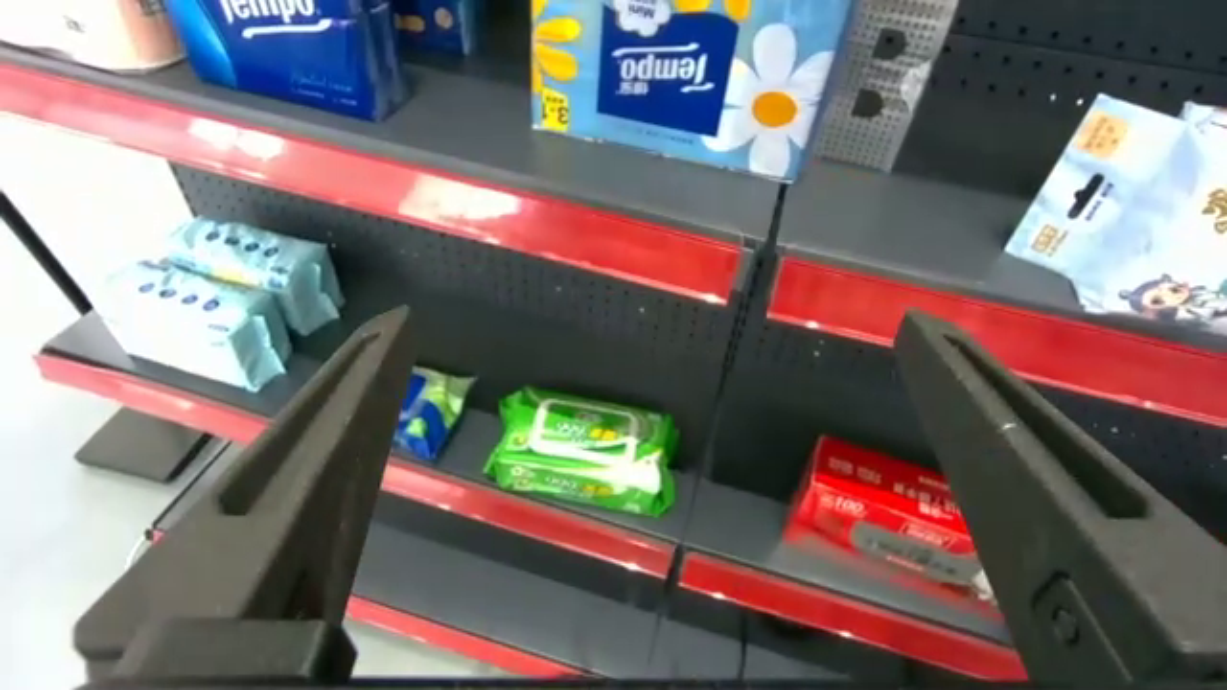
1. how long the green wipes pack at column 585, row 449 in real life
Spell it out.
seventeen centimetres
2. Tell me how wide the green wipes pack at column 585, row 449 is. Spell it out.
eleven centimetres
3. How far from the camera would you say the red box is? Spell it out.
sixty centimetres
